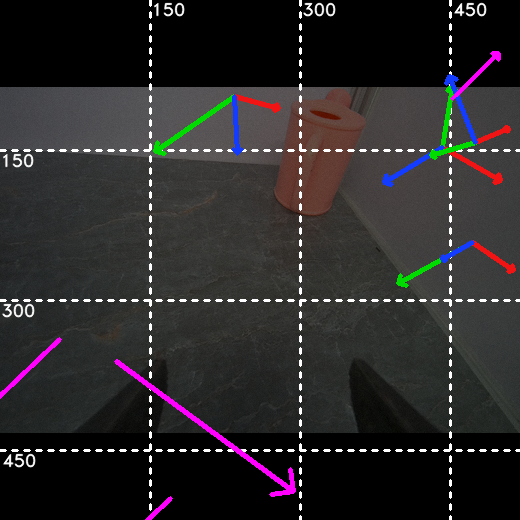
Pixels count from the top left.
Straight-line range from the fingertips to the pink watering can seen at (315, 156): 23.1 centimetres.
